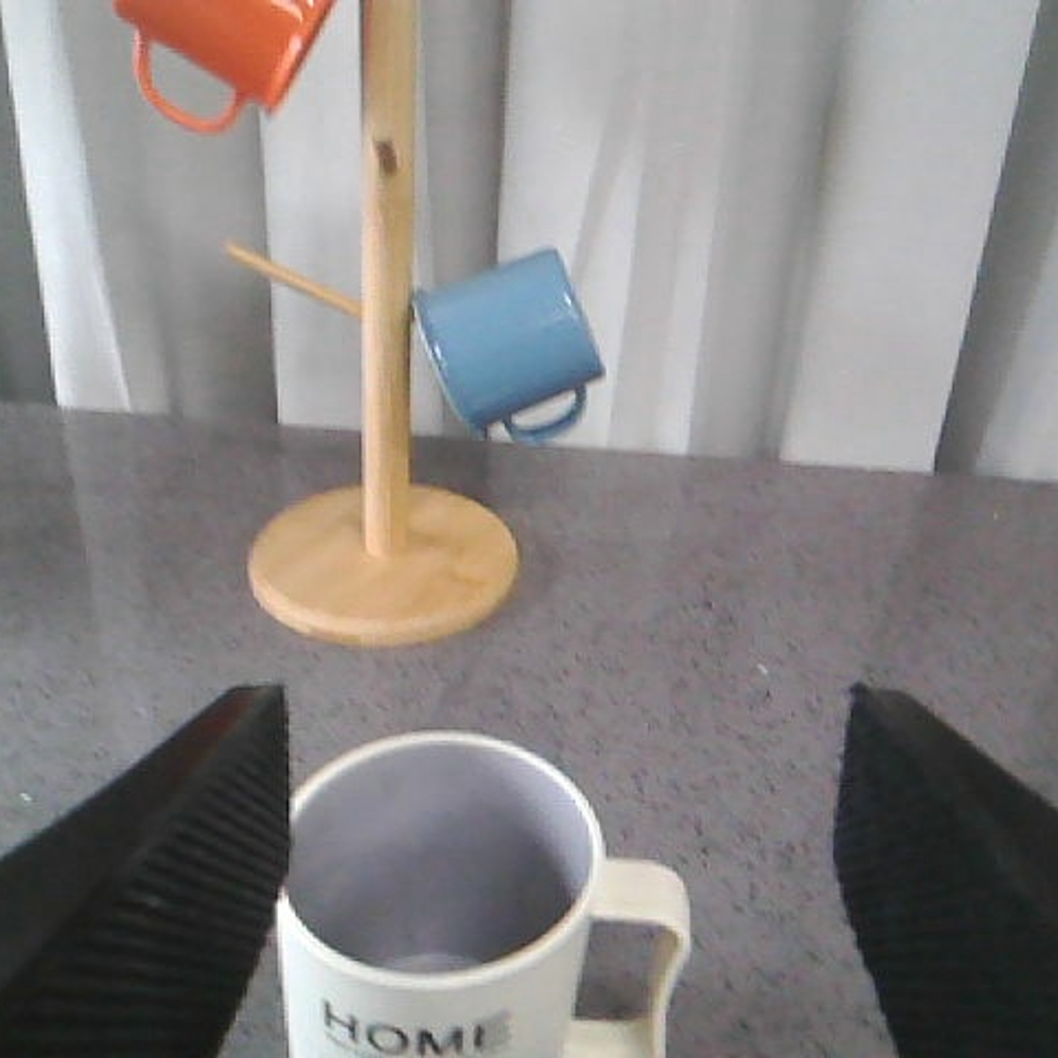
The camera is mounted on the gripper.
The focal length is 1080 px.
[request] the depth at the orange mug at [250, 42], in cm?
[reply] about 40.5 cm
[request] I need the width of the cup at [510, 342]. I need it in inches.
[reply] about 2.7 in
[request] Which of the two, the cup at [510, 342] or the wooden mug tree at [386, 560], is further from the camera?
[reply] the wooden mug tree
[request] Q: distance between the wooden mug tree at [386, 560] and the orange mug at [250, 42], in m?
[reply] about 0.238 m
